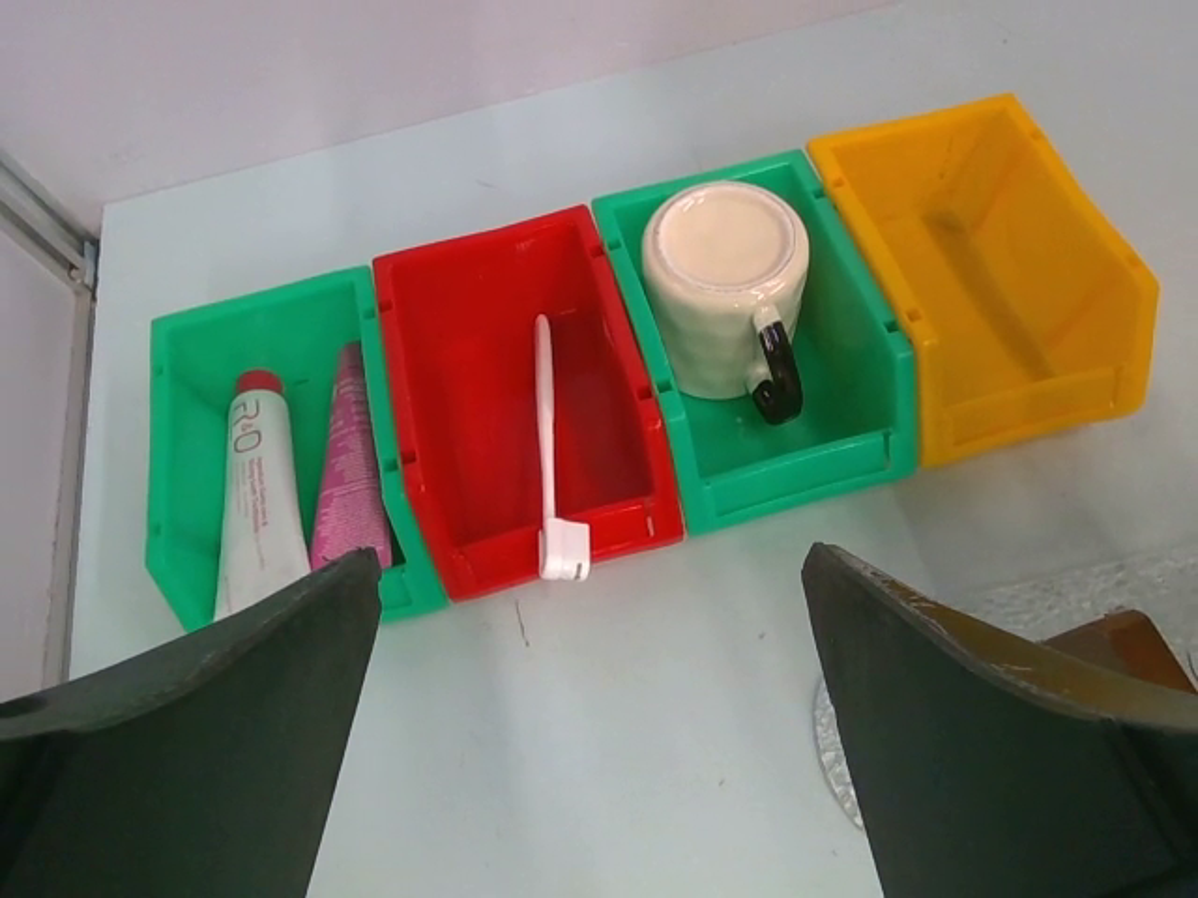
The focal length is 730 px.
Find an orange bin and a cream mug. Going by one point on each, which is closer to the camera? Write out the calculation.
Orange bin: pixel (1017, 290), depth: about 42.7 cm
Cream mug: pixel (725, 253), depth: about 36.7 cm
Comparison: 36.7 < 42.7
Answer: cream mug
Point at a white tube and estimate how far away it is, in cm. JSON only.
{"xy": [264, 552], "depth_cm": 36.2}
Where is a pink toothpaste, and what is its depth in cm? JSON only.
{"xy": [350, 519], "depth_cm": 37.0}
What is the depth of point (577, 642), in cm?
38.0
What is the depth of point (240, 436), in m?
0.401
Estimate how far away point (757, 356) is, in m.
0.382
